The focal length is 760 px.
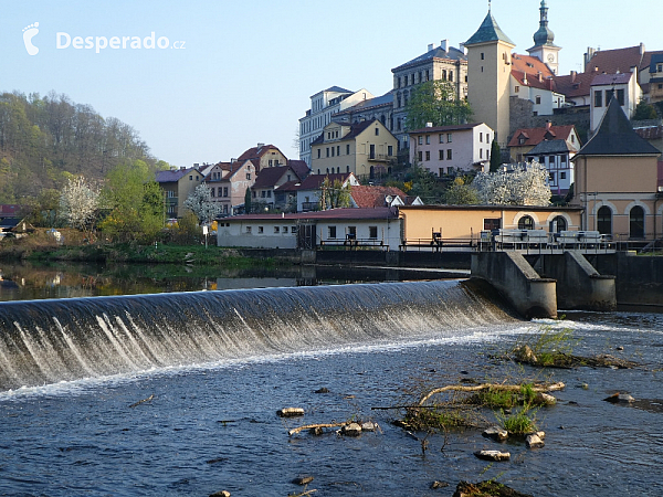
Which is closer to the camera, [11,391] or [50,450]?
[50,450]

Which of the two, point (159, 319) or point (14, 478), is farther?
point (159, 319)

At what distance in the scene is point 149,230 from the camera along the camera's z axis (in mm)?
67375

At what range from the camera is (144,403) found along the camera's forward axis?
13.6 m

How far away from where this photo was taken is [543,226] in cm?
4894

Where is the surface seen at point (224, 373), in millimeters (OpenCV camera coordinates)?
(-2289, 2692, 16281)

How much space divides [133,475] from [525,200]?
6411cm

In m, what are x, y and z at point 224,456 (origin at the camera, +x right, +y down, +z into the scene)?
(-1.55, 3.03, 11.04)

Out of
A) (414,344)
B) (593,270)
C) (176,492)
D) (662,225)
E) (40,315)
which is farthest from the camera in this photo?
(662,225)

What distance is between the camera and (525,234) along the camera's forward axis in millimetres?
39281

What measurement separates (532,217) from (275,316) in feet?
106

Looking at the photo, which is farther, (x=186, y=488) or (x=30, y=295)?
(x=30, y=295)

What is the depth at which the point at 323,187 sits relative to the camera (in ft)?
244

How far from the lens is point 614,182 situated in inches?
1818

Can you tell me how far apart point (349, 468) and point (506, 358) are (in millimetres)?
8826

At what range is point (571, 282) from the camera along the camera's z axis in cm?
2997

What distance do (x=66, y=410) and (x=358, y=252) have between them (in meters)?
37.0

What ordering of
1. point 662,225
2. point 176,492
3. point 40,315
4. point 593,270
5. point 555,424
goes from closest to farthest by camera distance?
1. point 176,492
2. point 555,424
3. point 40,315
4. point 593,270
5. point 662,225

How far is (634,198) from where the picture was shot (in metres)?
45.8

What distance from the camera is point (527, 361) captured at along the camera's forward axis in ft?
59.4

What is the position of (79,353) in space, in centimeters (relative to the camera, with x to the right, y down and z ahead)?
(-526, 220, 1580)

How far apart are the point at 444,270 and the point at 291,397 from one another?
29084 millimetres

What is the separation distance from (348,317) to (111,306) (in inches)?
289
